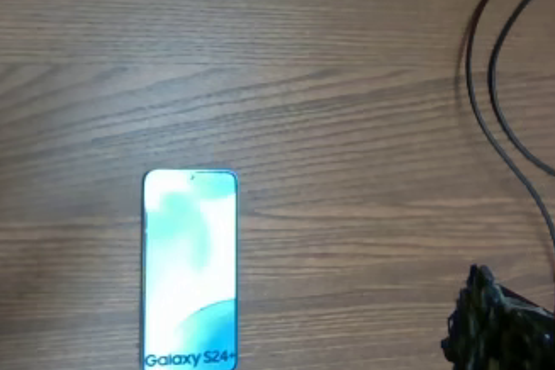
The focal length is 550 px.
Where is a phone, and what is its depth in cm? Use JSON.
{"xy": [190, 196], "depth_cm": 43.9}
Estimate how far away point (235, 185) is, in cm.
44.8
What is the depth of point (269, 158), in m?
0.466
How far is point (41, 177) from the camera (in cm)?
42.1
